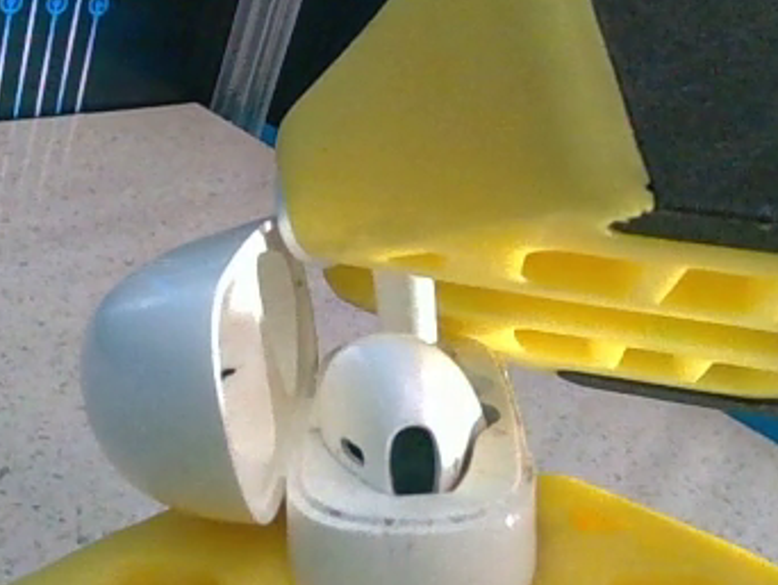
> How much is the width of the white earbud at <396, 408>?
14 mm
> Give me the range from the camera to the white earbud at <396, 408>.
68 mm
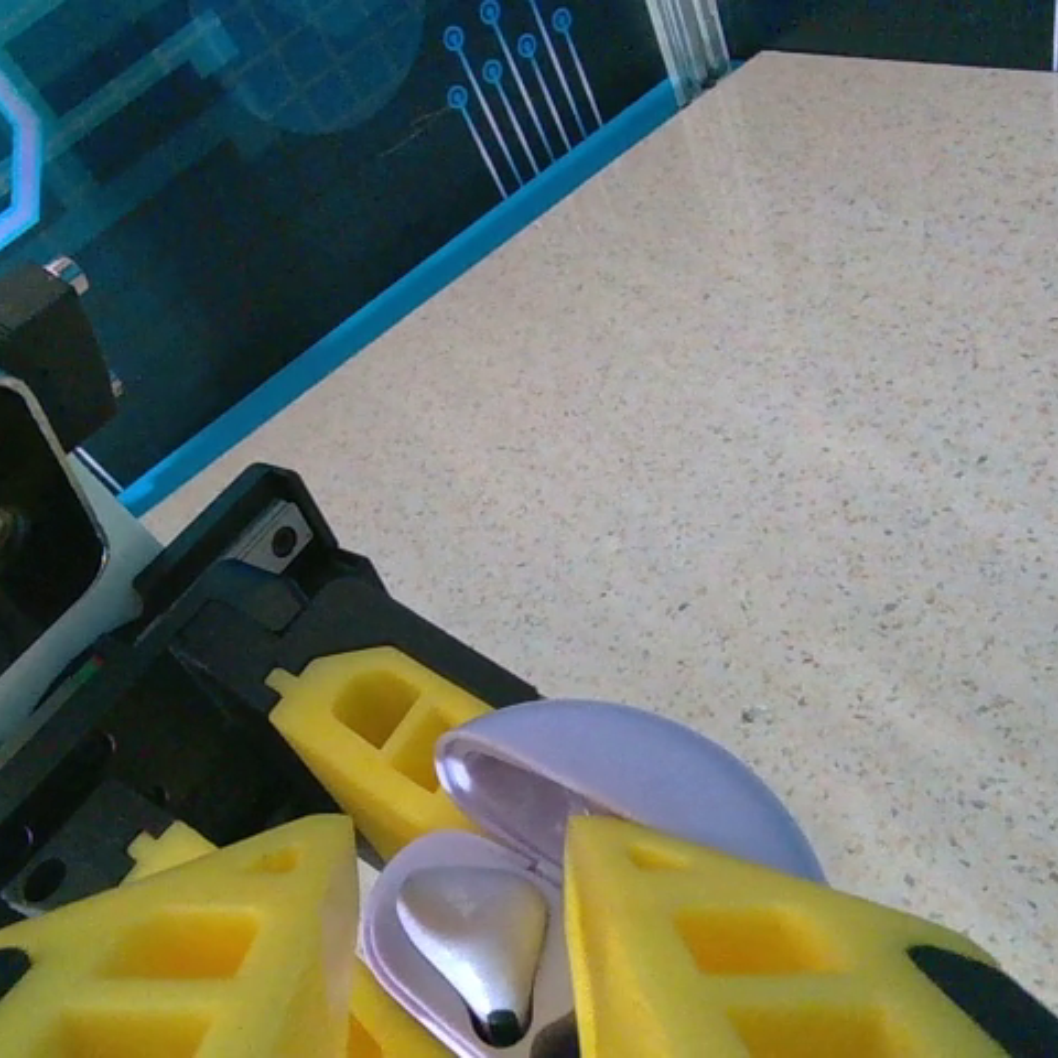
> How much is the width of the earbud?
13 mm
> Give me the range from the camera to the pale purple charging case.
91 mm
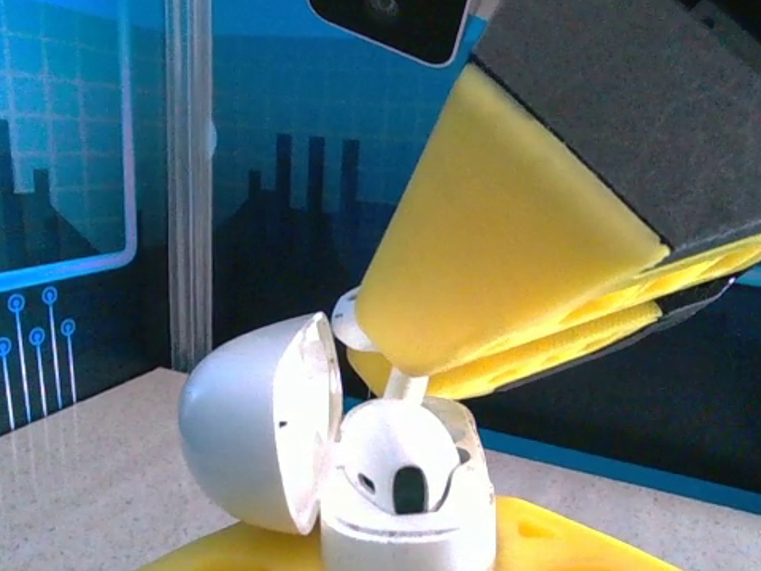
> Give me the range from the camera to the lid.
64 mm
